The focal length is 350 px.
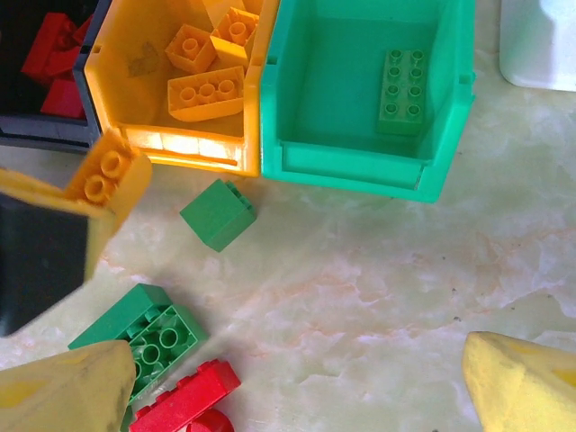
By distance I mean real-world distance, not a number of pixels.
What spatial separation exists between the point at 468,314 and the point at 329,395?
10.8cm

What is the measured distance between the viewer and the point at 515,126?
10.45 inches

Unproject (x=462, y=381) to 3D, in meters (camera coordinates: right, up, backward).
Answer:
(0.111, -0.107, -0.225)

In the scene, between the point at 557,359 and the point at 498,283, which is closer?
the point at 557,359

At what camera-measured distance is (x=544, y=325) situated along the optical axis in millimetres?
227

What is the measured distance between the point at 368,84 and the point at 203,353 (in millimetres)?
246

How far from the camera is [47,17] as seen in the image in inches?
12.34

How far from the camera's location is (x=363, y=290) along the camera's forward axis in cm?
24.8

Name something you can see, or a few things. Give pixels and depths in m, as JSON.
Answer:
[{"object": "red brick", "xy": [184, 400], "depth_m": 0.214}, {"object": "large green brick", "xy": [144, 333], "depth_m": 0.239}, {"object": "single green brick", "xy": [402, 90], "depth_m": 0.262}]

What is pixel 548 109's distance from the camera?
0.266m

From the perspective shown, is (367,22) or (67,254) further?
(367,22)

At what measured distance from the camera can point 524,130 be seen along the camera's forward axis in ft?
0.866

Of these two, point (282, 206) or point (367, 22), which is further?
point (367, 22)

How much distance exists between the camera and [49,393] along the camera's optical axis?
0.215ft

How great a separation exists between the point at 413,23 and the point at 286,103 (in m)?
0.146

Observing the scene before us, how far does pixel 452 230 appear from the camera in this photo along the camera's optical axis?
0.251m

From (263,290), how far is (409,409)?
12.5 centimetres

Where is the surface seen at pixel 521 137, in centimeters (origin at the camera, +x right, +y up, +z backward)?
(17.5, 6.0, -26.3)
